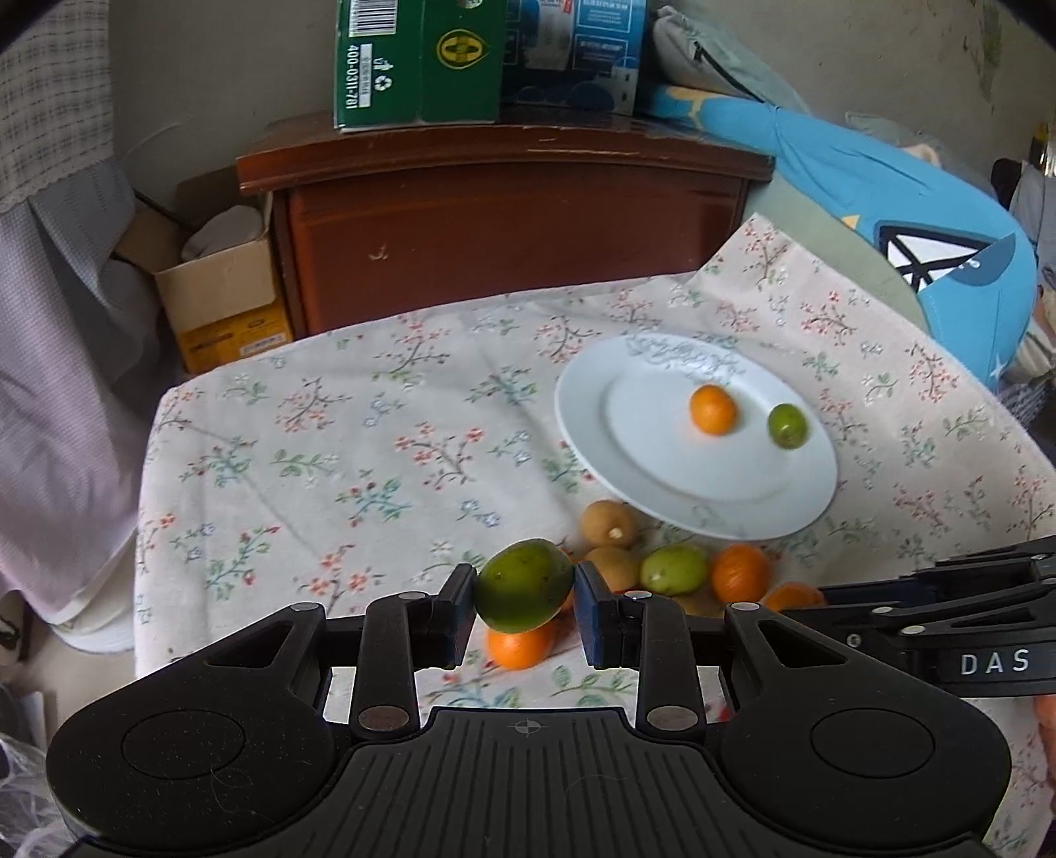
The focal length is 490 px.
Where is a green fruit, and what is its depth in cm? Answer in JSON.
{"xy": [522, 588], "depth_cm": 13.8}
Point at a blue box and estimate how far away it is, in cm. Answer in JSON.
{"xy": [569, 51], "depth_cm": 44.0}
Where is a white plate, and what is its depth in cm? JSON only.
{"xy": [625, 391], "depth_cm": 34.2}
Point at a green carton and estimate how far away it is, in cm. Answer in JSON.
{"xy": [412, 61], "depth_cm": 23.7}
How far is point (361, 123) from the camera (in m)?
0.258
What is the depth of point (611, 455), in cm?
28.9
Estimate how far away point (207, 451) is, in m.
0.275
